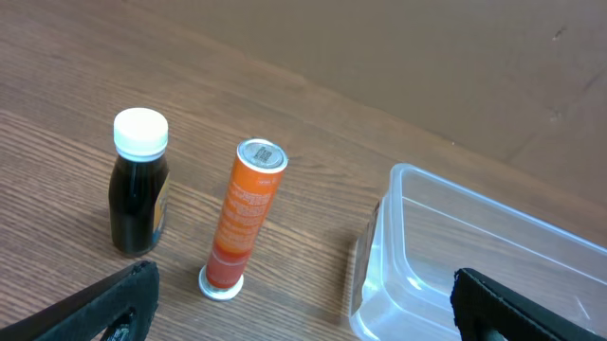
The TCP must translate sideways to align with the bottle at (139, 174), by 100 millimetres left.
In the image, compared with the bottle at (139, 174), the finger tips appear lower.
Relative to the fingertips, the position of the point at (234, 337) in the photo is lower.
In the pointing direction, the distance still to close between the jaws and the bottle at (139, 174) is 96 millimetres.
